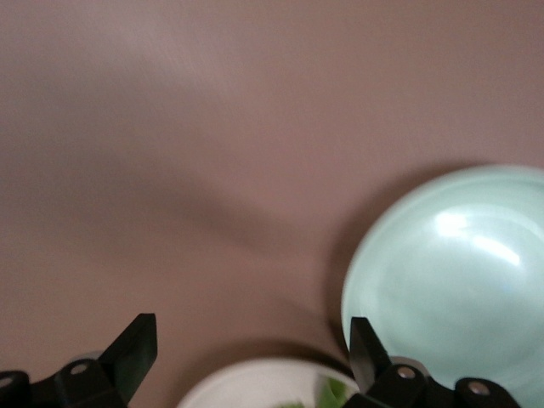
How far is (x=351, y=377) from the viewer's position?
0.880 ft

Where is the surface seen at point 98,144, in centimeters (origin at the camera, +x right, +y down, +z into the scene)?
(-13.5, -4.8, 25.0)

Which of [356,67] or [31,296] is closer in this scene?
[356,67]

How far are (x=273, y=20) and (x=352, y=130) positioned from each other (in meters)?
0.093

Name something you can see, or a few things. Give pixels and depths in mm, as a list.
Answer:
- beige plate (256, 387): 266 mm

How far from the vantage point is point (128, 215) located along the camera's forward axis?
0.847ft

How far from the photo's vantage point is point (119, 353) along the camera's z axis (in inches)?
4.70

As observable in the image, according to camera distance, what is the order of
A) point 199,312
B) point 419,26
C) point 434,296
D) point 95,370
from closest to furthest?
point 95,370, point 419,26, point 434,296, point 199,312

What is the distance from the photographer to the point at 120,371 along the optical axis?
117mm

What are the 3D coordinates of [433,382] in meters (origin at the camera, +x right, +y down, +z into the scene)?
(0.052, 0.057, 0.106)

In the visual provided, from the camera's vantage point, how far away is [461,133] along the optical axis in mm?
230

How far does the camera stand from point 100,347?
282 mm

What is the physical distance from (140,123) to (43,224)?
0.118 m

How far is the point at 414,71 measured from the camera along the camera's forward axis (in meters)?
0.225

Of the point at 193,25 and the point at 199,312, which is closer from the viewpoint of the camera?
the point at 193,25

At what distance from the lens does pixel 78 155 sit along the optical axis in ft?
0.828

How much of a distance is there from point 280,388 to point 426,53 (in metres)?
0.273
